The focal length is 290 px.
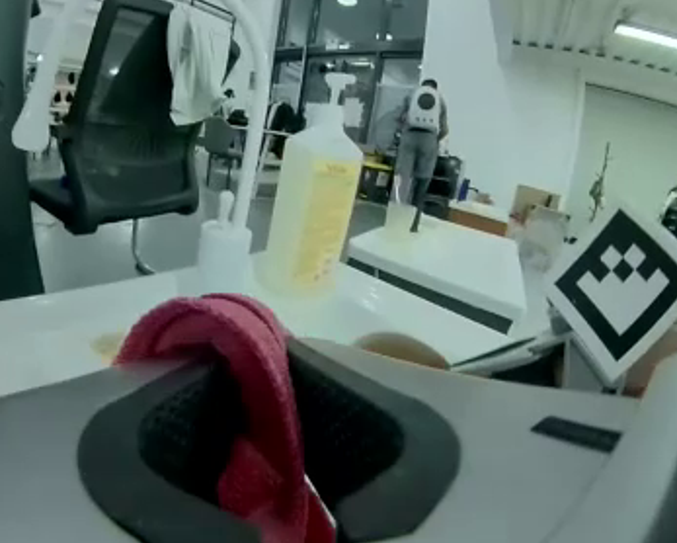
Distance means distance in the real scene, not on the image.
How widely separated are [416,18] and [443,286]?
18.334 ft

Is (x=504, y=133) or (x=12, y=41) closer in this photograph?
(x=12, y=41)

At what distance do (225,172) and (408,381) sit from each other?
12.306 feet

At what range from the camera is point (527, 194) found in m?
4.050

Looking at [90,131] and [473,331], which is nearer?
[473,331]

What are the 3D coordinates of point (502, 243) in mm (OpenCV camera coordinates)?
(651, -88, 1165)

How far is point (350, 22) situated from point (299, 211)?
6211 millimetres

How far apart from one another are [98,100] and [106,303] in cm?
58.6

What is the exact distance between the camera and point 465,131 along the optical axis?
13.863 feet

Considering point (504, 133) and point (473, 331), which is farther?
point (504, 133)

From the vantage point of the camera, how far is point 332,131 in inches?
14.41

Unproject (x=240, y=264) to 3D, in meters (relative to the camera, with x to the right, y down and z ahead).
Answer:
(-0.108, -0.005, 0.320)

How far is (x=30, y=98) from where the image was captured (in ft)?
0.367

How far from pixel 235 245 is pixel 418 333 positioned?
0.908 feet

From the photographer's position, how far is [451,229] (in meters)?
1.171

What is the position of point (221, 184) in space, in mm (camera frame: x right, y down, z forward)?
(-1345, -990, 3130)

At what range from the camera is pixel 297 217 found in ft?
1.237

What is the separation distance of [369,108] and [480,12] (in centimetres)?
248.3

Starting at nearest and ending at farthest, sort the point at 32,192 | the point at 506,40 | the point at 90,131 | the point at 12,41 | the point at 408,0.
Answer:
the point at 12,41, the point at 90,131, the point at 32,192, the point at 506,40, the point at 408,0

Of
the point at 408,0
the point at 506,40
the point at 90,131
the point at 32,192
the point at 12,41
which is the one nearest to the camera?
the point at 12,41

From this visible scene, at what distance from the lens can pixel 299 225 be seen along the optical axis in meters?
0.378

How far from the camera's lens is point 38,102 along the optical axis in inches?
4.62

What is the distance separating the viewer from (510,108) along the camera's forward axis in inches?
151.94
